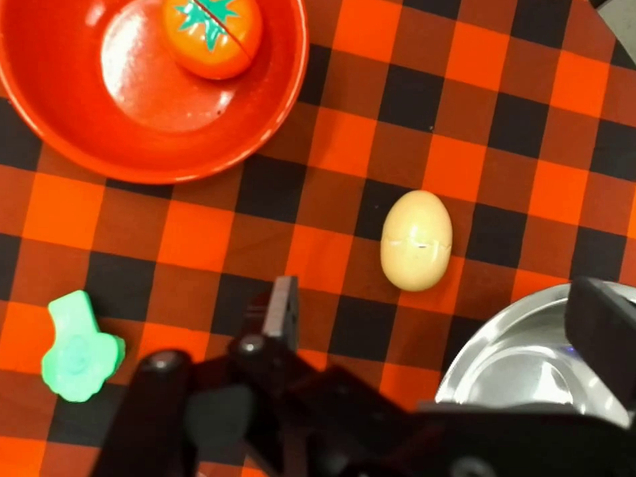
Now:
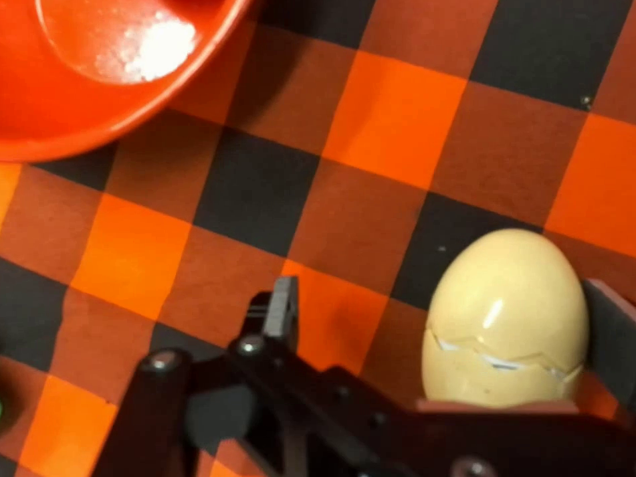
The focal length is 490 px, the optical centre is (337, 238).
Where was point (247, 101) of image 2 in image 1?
hidden
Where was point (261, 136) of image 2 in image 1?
[271, 156]
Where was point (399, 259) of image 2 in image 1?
[356, 215]
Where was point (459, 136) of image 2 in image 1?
[377, 148]
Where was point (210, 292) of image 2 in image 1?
[252, 250]
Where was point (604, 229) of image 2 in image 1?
[447, 187]
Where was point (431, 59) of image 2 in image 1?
[357, 110]
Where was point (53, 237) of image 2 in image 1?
[137, 232]
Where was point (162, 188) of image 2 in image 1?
[212, 193]
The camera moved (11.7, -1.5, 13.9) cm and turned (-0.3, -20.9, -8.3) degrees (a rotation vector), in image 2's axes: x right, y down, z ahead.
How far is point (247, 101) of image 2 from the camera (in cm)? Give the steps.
Match in image 1: hidden, so can't triangulate
Depth by eye ≈ 19.6 cm
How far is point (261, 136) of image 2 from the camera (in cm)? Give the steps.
Match in image 1: (271, 156)
Lens distortion: small
Without the rotation = (271, 156) rotated by (0.3, 20.9, 8.3) degrees = (465, 156)
Shift in x = 465 - 261 = 204 px
Pixels from centre = 465 - 337 = 128 px
Depth = (focal length × move right - pixels from centre × move ahead) / shift = (490 × 11.7 - 128 × 13.9) / 204 = (5733 - 1779.2) / 204 = 3953.8 / 204 = 19.4 cm
